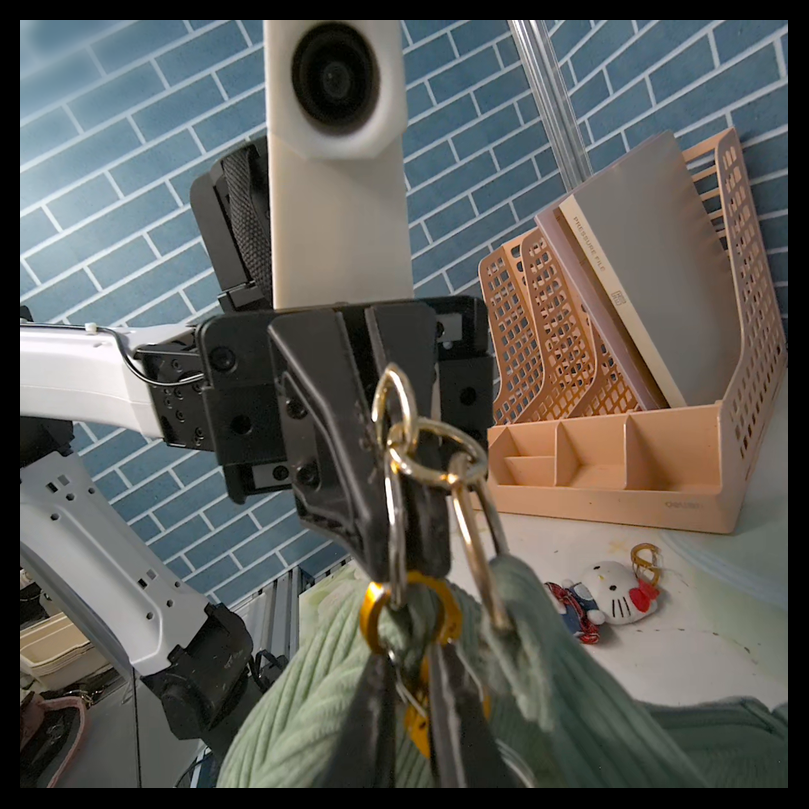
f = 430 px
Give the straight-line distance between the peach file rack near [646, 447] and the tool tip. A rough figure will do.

Approximately 43cm

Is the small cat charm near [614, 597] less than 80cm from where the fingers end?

Yes

